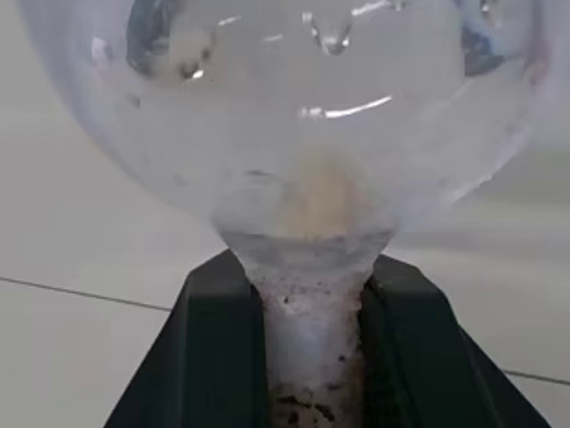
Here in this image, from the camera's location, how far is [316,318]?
0.079 meters

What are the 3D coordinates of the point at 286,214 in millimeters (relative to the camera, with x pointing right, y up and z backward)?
(0, 0, -81)

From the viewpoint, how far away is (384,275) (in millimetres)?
82

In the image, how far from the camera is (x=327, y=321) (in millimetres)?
79

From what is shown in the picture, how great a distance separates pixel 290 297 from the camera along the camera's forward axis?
79 millimetres

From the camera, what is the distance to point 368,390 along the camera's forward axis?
76mm

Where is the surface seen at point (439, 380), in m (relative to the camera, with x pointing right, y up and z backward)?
(0.014, -0.015, -0.069)

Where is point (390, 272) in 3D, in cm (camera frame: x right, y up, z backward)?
(1.2, -0.7, -8.3)

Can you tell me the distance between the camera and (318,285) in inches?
3.10

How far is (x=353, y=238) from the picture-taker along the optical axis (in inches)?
3.12

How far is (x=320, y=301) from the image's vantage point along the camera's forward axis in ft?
0.259

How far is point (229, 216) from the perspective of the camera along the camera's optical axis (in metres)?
0.082
